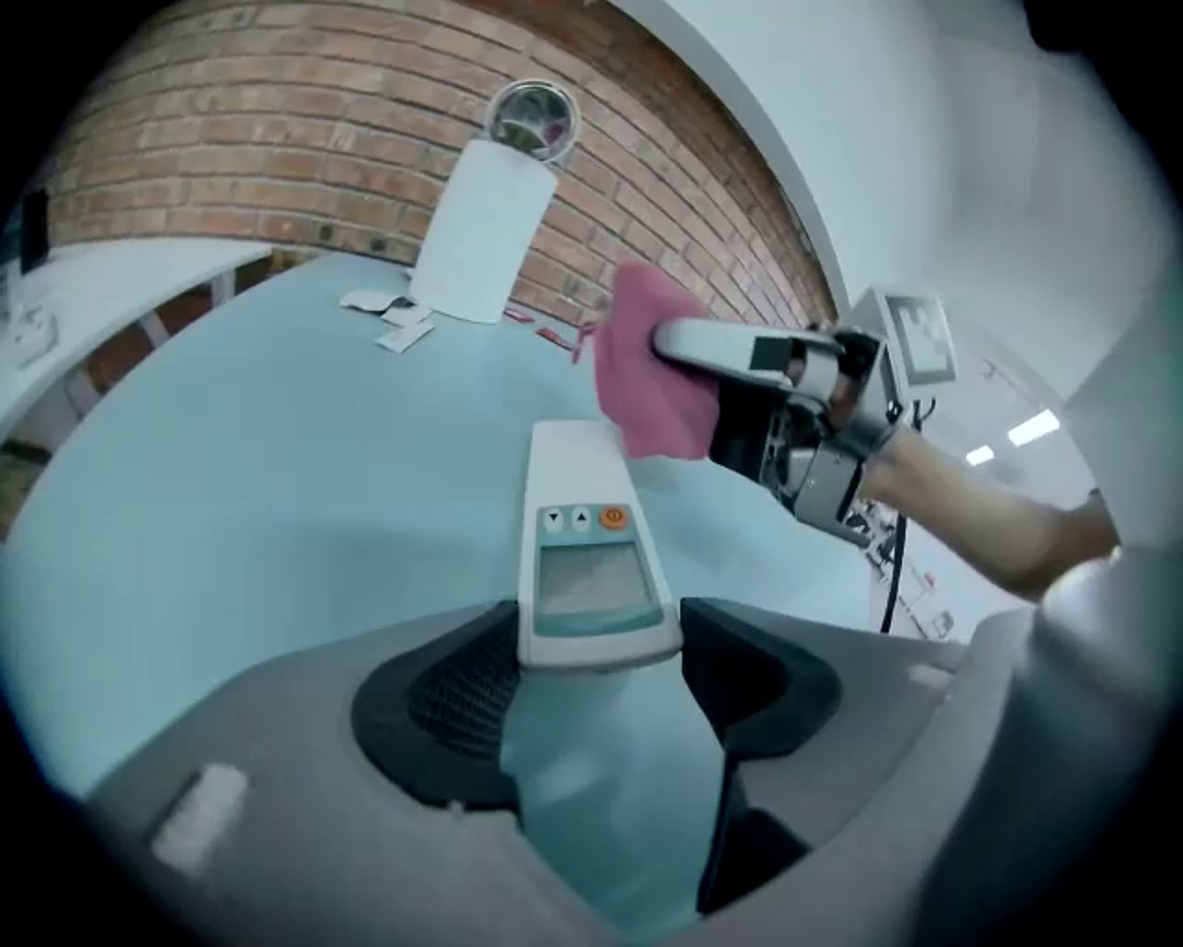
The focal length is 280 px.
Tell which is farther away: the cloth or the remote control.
The cloth.
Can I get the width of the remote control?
About 5.1 centimeters.
